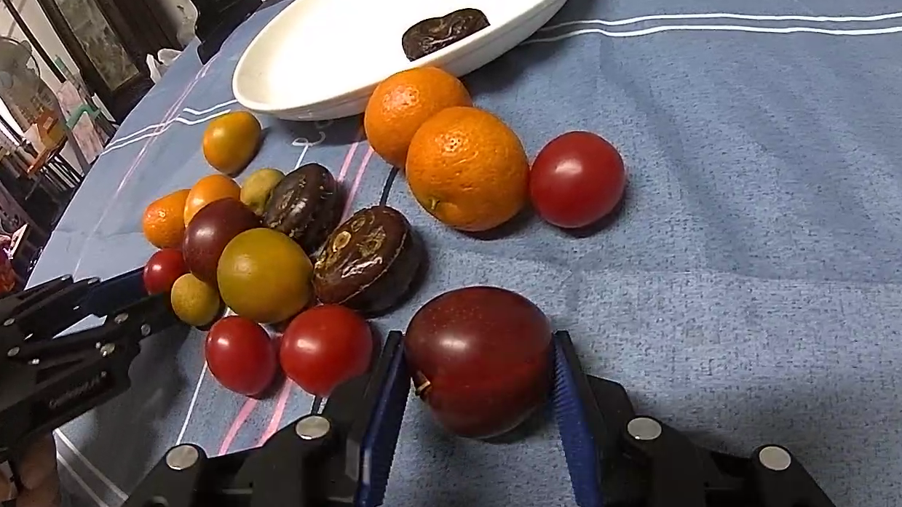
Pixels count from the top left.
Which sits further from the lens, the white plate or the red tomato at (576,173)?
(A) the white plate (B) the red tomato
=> A
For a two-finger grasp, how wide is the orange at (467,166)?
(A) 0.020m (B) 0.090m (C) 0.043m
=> C
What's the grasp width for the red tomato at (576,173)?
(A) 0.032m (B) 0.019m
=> A
